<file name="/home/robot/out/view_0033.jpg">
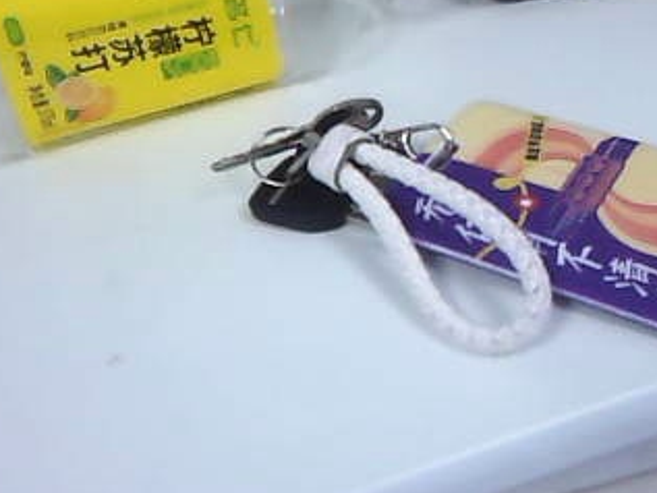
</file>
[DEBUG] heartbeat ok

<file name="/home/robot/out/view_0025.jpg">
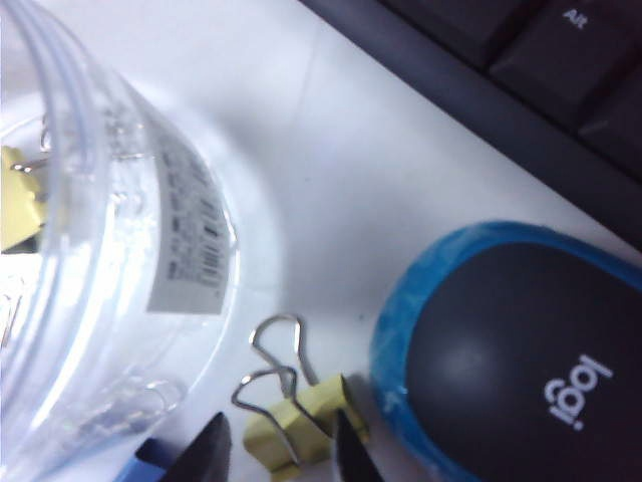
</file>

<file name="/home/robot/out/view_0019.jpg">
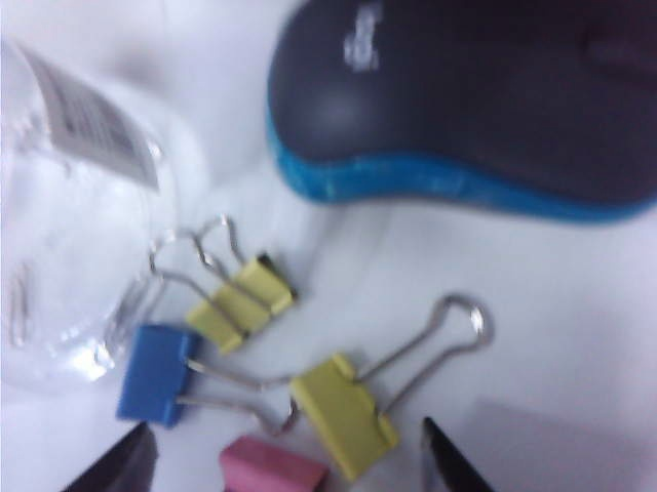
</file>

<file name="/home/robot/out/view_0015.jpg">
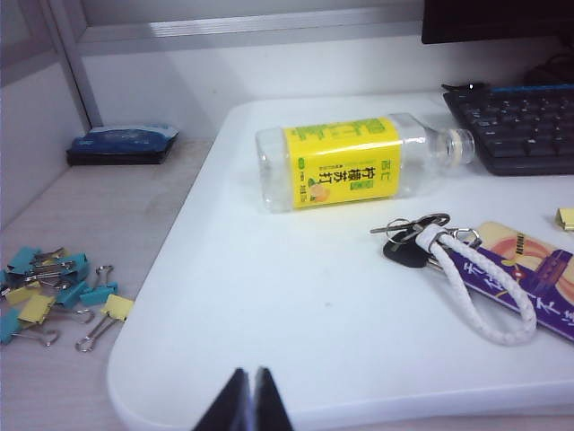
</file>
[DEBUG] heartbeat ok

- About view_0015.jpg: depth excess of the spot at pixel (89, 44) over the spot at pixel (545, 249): 0.297 metres.
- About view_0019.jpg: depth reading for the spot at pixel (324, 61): 0.097 metres.
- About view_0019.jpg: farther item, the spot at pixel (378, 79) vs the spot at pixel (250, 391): The spot at pixel (250, 391).
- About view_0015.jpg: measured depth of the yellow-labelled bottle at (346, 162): 0.303 metres.
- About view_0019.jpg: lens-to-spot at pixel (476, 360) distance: 0.113 metres.
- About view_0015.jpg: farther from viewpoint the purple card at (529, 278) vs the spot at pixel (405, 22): The spot at pixel (405, 22).
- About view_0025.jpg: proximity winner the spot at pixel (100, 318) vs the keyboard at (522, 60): The spot at pixel (100, 318).
